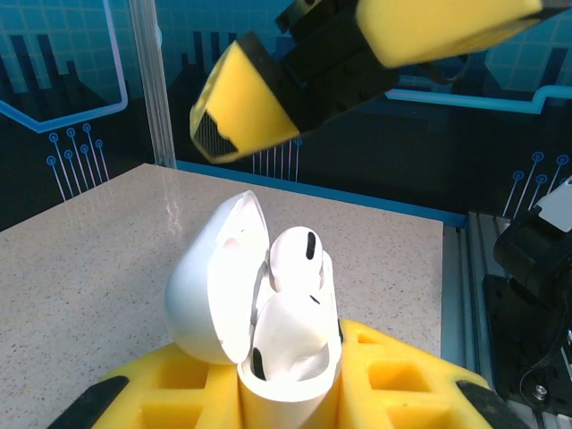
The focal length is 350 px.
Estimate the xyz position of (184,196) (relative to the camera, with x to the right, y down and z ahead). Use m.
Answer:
(-0.209, -0.037, 0.719)

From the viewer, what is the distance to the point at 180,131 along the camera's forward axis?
87.4 cm

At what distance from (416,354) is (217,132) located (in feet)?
0.407

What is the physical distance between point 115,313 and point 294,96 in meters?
0.376

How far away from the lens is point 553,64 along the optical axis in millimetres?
536

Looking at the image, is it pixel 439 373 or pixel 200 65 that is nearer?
pixel 439 373

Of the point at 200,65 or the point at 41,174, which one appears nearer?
the point at 41,174

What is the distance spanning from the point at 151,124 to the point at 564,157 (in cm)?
85.9

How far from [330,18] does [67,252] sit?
1.774ft

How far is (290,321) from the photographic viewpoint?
6.7 centimetres

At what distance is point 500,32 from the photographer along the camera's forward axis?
92mm

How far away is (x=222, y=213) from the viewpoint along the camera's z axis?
0.083 meters

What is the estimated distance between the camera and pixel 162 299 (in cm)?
45.5

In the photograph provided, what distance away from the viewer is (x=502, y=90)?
0.576 metres

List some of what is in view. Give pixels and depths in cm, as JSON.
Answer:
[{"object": "lid", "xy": [214, 277], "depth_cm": 6.4}]

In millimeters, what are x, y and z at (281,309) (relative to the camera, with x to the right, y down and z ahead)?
(-1, 19, 68)

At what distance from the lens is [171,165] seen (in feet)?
2.989

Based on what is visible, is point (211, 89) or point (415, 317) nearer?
point (211, 89)
